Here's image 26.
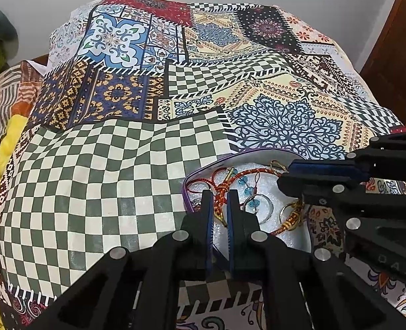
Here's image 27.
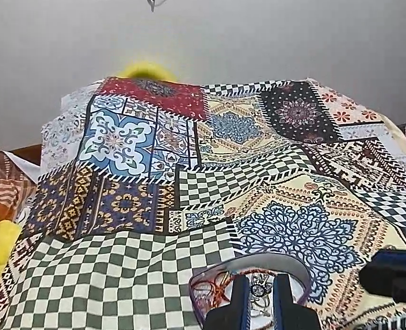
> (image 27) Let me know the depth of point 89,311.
223 millimetres
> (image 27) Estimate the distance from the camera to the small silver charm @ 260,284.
224 millimetres
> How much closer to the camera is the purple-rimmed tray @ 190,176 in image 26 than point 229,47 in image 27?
1157 millimetres
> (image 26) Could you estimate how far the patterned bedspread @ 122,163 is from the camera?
180 millimetres
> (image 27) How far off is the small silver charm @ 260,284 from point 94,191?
272 millimetres
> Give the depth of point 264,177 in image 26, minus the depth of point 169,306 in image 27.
-86 millimetres
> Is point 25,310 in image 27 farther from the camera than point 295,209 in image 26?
Yes
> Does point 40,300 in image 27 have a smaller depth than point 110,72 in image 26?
Yes
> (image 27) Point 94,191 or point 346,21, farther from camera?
Point 346,21
